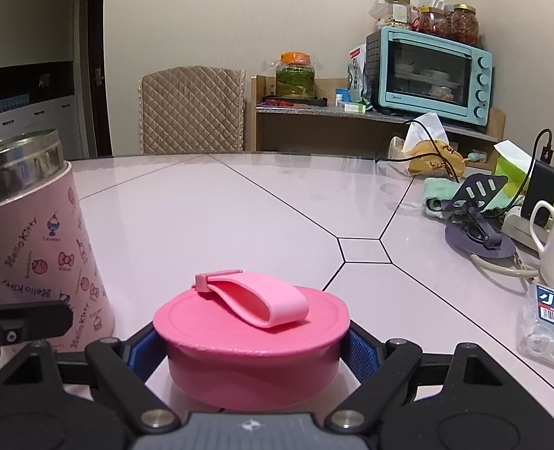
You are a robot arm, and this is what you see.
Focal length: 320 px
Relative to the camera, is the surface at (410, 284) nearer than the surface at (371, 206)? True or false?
True.
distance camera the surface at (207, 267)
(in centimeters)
26.0 cm.
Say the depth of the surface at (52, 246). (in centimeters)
12.9 cm.
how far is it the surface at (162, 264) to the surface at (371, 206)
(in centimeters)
25.4 cm.
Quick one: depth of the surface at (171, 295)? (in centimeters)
22.4 cm.
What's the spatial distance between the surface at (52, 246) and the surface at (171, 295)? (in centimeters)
10.8 cm.
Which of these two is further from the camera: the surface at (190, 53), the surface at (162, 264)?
The surface at (190, 53).
